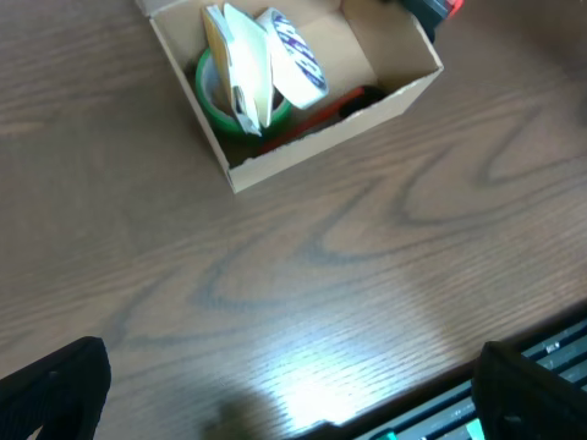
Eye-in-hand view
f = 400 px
depth of the spot at pixel (295,227)
Use millimeters. 390 mm or so.
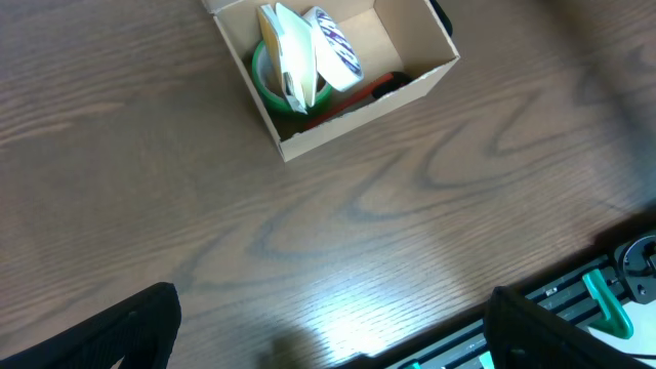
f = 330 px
depth of the spot at pixel (126,254)
Use millimeters. 367 mm or so.
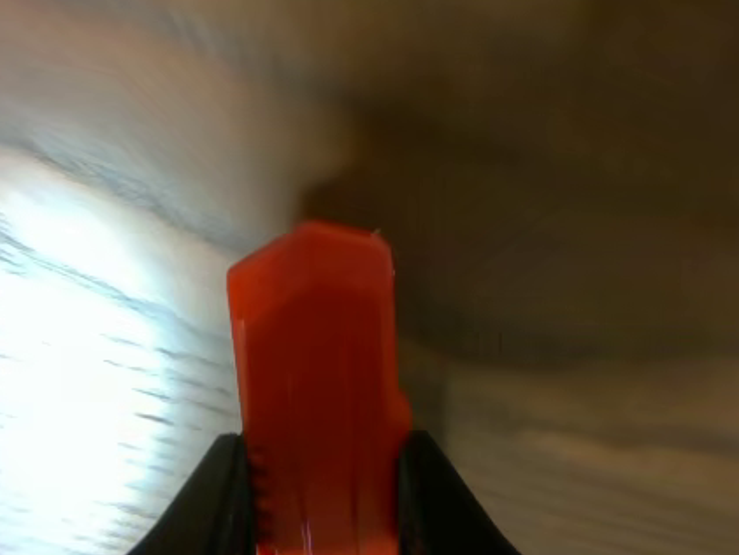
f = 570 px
depth of the spot at pixel (346,183)
Use millimeters. 104 mm or so.
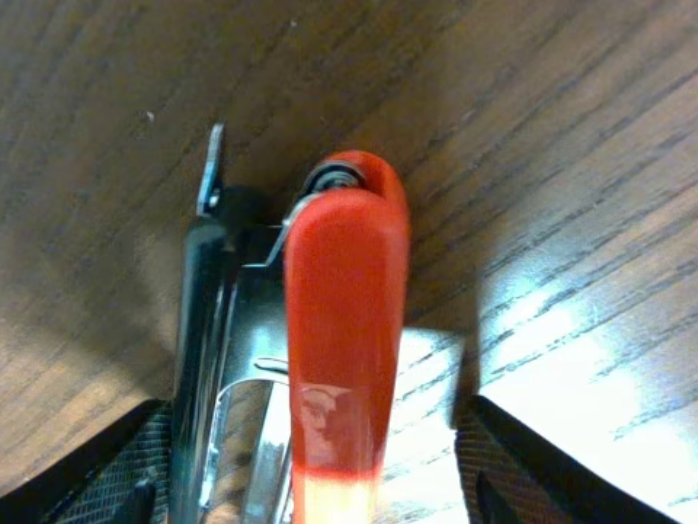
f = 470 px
depth of the spot at pixel (234,35)
Use millimeters. 68 mm or so.
